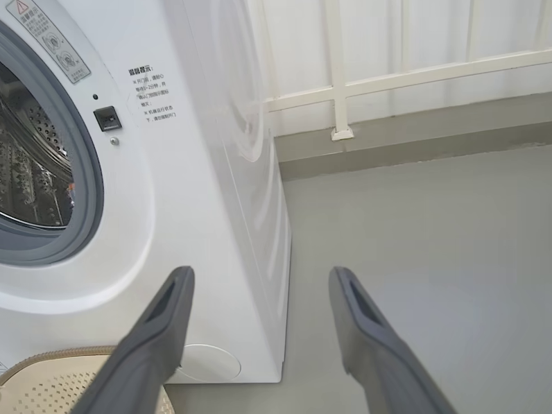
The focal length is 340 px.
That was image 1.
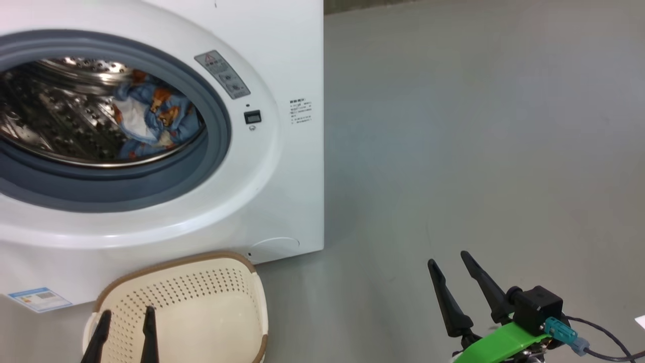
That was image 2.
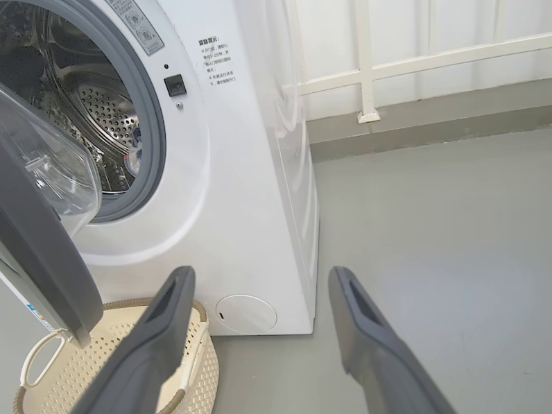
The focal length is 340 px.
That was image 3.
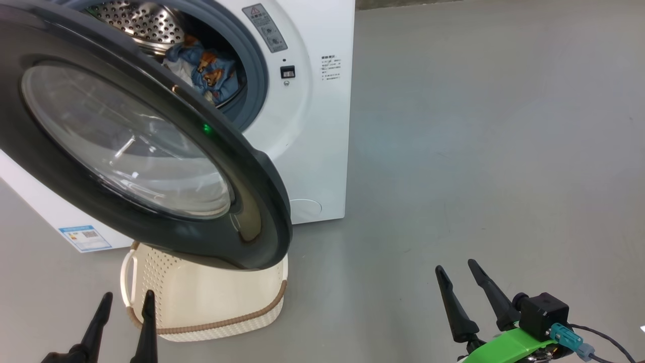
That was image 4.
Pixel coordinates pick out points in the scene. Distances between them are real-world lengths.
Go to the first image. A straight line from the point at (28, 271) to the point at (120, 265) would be 5.8 inches long.
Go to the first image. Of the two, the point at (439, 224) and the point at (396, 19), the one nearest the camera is the point at (439, 224).
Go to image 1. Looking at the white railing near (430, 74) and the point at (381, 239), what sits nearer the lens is the point at (381, 239).
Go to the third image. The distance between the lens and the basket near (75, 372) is 21.6 inches.
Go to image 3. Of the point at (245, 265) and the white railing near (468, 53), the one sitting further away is the white railing near (468, 53).
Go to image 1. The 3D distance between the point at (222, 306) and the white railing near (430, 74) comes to 37.4 inches.
